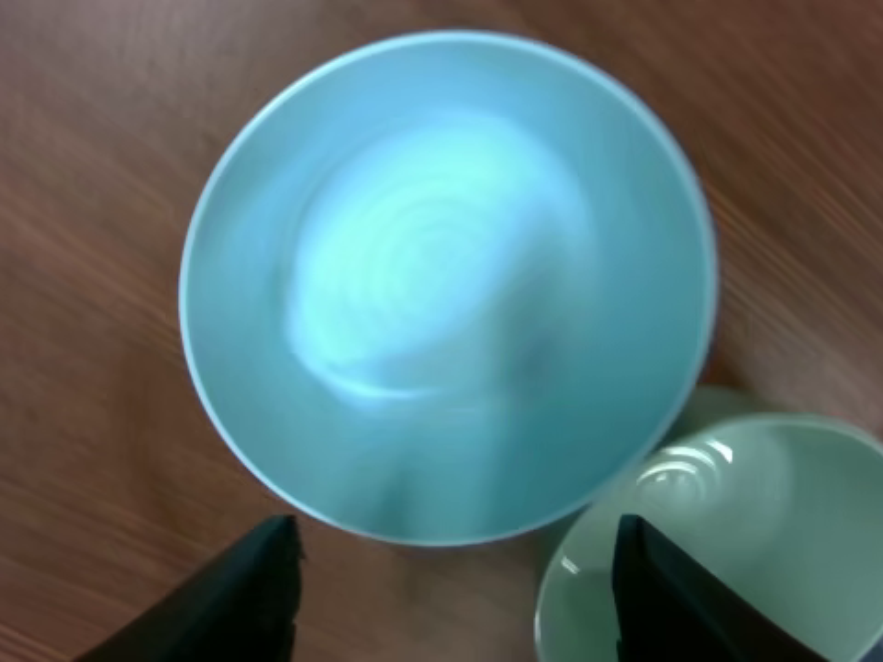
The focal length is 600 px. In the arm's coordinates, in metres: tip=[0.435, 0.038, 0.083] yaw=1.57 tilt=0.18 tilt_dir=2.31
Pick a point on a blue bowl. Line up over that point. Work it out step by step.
Blue bowl: pixel (449, 287)
Where the gripper would land: (418, 342)
Gap right in the image ≈ 0.010 m
Gap up in the image ≈ 0.017 m
Image right, in the arm's axes = (cos(yaw), sin(yaw)) = (cos(1.57), sin(1.57)) = (0.001, 1.000)
Image up, in the arm's axes = (-sin(yaw), cos(yaw)) = (-1.000, 0.001)
Move = gap right × image right + gap up × image up = 0.010 × (0.001, 1.000) + 0.017 × (-1.000, 0.001) = (-0.017, 0.010) m
Goal = tip + move = (0.435, 0.038) + (-0.017, 0.010) = (0.418, 0.048) m
Length of the move = √((-0.017)² + 0.010²) = 0.01972 m
Lined up before moving (within 0.02 m)? 0.01972 < 0.02, so yes
